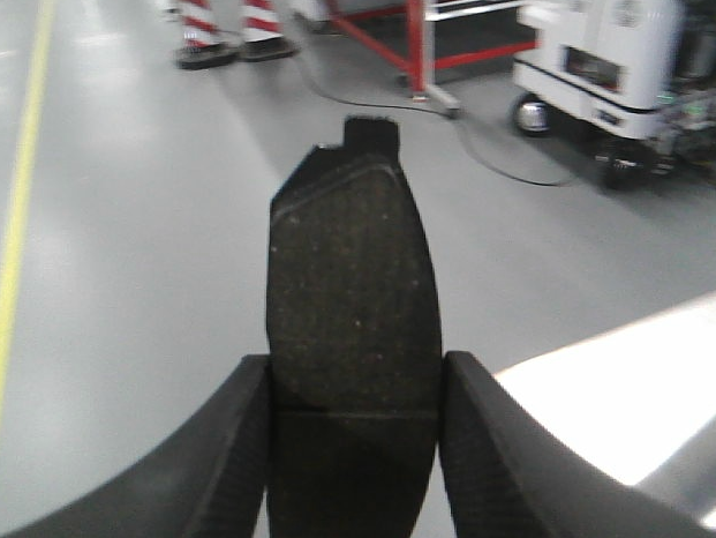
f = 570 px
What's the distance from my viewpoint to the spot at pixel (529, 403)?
Looks like 0.43 metres.
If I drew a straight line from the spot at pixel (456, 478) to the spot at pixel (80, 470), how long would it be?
Looks like 1.44 metres.
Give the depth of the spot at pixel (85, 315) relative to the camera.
It's 1.74 metres away.
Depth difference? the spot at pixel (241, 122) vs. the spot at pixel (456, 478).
Estimated 2.72 metres.
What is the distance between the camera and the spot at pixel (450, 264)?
I'd estimate 1.82 metres.
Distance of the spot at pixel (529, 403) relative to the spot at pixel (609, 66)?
Best guess: 1.84 metres.
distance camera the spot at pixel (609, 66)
Its depth is about 1.92 metres.
